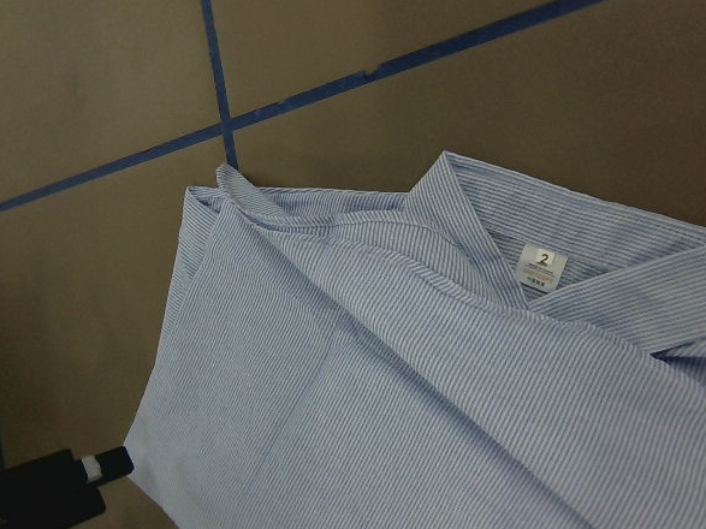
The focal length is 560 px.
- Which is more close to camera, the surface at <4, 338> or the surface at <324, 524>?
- the surface at <324, 524>
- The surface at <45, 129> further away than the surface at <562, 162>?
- yes
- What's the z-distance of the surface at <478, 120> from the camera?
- 345 mm
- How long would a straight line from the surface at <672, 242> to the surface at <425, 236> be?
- 127 mm
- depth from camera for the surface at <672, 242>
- 281 mm
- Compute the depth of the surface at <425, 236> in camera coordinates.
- 323 mm
